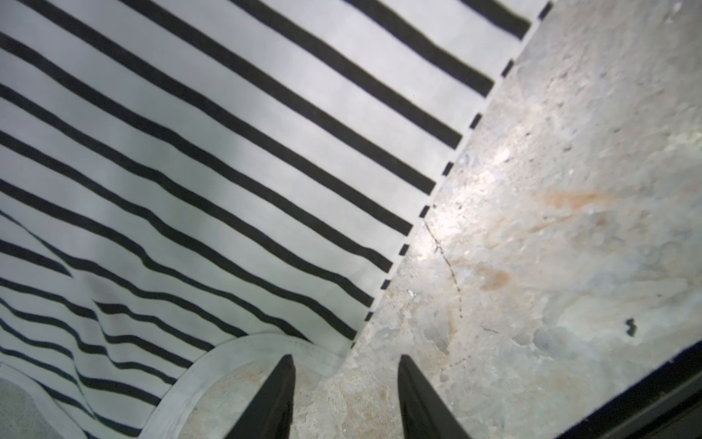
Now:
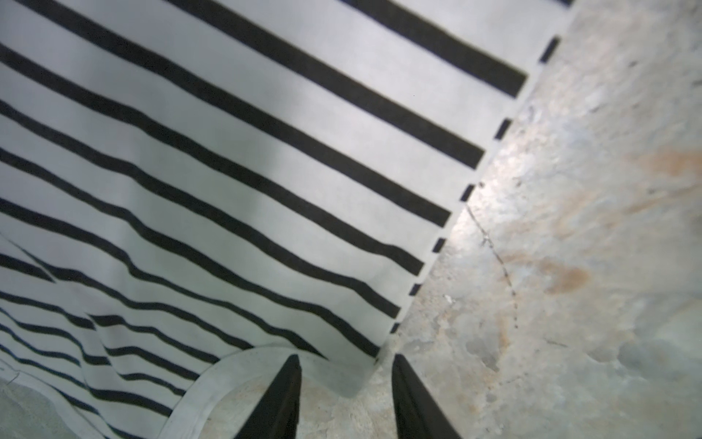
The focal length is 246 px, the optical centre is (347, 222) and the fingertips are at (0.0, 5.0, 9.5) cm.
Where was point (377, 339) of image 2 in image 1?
[355, 325]
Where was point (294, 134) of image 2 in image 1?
[296, 158]
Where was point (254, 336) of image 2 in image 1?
[249, 324]
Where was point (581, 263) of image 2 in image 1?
[504, 267]
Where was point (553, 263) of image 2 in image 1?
[485, 266]
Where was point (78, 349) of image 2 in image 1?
[73, 338]
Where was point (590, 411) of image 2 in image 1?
[517, 387]
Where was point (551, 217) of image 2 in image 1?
[482, 232]
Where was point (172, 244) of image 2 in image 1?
[188, 241]
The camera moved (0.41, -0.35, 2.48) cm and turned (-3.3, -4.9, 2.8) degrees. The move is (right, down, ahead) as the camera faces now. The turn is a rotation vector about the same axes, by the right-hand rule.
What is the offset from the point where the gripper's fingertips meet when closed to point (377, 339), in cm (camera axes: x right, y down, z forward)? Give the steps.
Match in image 1: (355, 325)
Lens distortion: small
With the camera's turn undone = (355, 325) rotated by (3.3, 4.9, -2.8) degrees = (380, 308)
Parallax in y = 308 - 339 = -31 px
Pixels from centre = 308 - 222 = 86 px
Depth = (focal length * move down - pixels from centre * move ahead) / parallax = (246 * (-0.35) - 86 * 2.48) / (-31) = (-86.1 - 213.28) / (-31) = -299.38 / (-31) = 9.7 cm
Right of the camera: about 1.2 cm
Down from the camera: about 4.3 cm
Offset = (right, down, depth) - fingertips = (1.2, 4.3, 9.7) - (0.0, 5.0, 9.5) = (1.2, -0.7, 0.2) cm
Between the fingers? yes
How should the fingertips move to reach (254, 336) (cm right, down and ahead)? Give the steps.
Match in image 1: (249, 324)
Lens distortion: small
With the camera's turn undone = (249, 324) rotated by (3.3, 4.9, -2.8) degrees = (279, 309)
Parallax in y = 309 - 336 = -27 px
Pixels from centre = 309 - 222 = 87 px
Depth = (focal length * move down - pixels from centre * move ahead) / parallax = (246 * (-0.35) - 87 * 2.48) / (-27) = (-86.1 - 215.76) / (-27) = -301.86 / (-27) = 11.2 cm
Right of the camera: about -4.2 cm
Down from the camera: about 4.8 cm
Offset = (right, down, depth) - fingertips = (-4.2, 4.8, 11.2) - (0.0, 5.0, 9.5) = (-4.2, -0.2, 1.7) cm
Between the fingers? no
